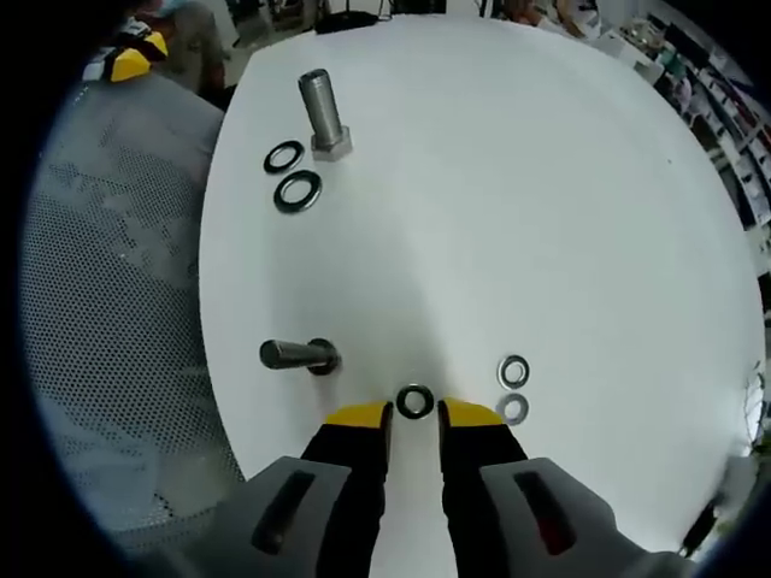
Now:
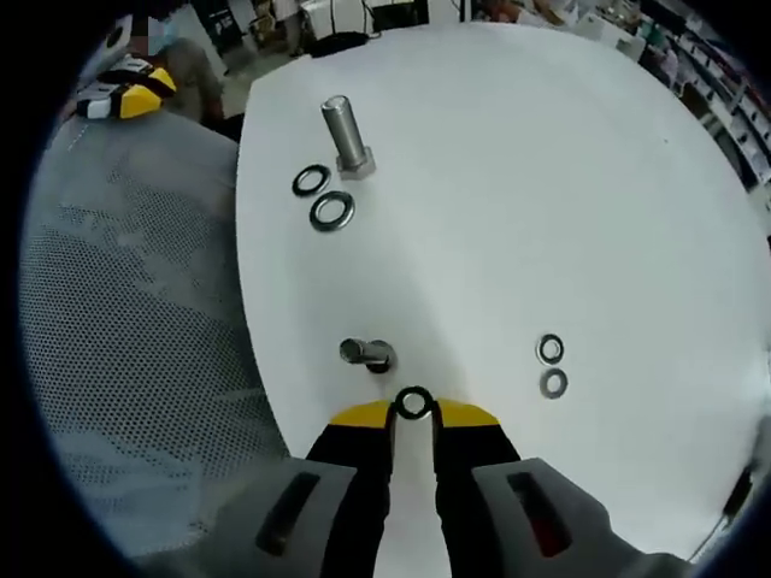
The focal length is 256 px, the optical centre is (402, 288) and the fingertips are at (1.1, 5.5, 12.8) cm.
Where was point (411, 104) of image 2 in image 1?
[404, 88]
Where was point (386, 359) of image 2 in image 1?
[327, 360]
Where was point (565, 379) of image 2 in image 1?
[526, 405]
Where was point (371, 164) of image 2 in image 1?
[347, 144]
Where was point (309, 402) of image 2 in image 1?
[249, 391]
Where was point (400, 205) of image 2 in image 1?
[370, 191]
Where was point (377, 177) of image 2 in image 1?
[352, 159]
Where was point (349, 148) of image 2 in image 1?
[324, 126]
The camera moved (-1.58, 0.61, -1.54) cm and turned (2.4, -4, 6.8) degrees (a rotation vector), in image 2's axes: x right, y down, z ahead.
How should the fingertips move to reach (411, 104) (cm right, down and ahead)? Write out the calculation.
In image 1: (404, 88)
Lens distortion: too large to triangulate
Depth: about 21.8 cm
Right of the camera: about 0.9 cm
Down from the camera: about -19.4 cm
Offset = (right, down, depth) - fingertips = (0.9, -19.4, 21.8) - (1.1, 5.5, 12.8) = (-0.2, -24.9, 9.0) cm
Between the fingers? no
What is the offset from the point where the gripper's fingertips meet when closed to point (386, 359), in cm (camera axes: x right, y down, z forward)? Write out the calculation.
In image 1: (327, 360)
Lens distortion: too large to triangulate
Depth: about 14.1 cm
Right of the camera = (x - centre x) * depth / focal length = (386 - 402) * 14.1 / 256 = -0.9 cm
Down from the camera = (y - centre y) * depth / focal length = (359 - 288) * 14.1 / 256 = 3.9 cm
Offset = (right, down, depth) - fingertips = (-0.9, 3.9, 14.1) - (1.1, 5.5, 12.8) = (-2.0, -1.6, 1.3) cm
Between the fingers? maybe
